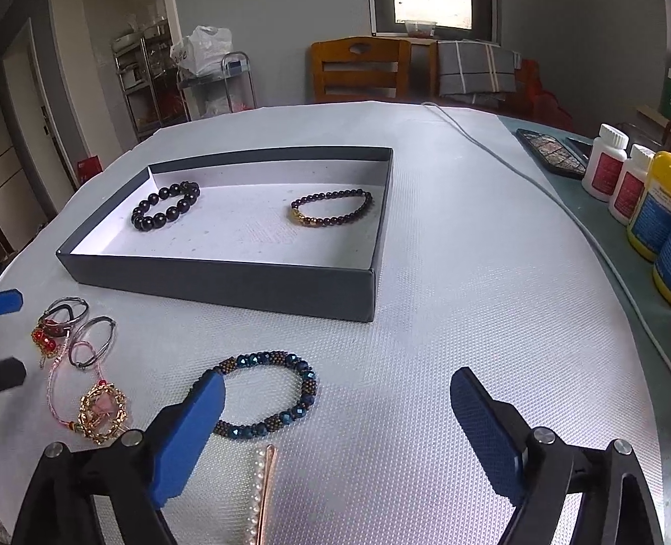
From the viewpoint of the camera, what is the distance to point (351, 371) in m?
0.15

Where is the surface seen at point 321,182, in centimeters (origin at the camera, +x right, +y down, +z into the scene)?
(-1.4, -9.0, 29.9)

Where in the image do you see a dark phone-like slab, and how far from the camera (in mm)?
[548,153], 345 mm

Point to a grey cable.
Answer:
[514, 168]

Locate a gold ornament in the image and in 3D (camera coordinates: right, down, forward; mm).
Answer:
(102, 410), at (-141, 80, 134)

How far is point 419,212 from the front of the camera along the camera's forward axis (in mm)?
256

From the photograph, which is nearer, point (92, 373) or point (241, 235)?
point (92, 373)

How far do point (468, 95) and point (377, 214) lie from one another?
39.75 inches

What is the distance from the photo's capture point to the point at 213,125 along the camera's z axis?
565 mm

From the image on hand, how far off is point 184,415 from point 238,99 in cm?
139.0

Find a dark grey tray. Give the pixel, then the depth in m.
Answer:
[238, 284], 0.173 m

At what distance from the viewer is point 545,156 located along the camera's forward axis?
0.33m

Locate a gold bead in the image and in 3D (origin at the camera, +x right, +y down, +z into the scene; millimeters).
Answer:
[297,214], at (-30, -47, 245)

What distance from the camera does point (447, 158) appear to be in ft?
1.11

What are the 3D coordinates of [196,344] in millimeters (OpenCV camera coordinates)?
(-86, 43, 174)

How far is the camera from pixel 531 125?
475 mm

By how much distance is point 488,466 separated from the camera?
7.0 cm

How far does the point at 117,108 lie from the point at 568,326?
2.88m

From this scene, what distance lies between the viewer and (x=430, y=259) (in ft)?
0.69

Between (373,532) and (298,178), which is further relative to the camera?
(298,178)

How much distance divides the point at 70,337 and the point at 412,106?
0.63 meters

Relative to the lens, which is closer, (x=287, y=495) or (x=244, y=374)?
(x=287, y=495)

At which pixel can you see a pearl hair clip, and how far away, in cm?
[259,505], 10.3 cm
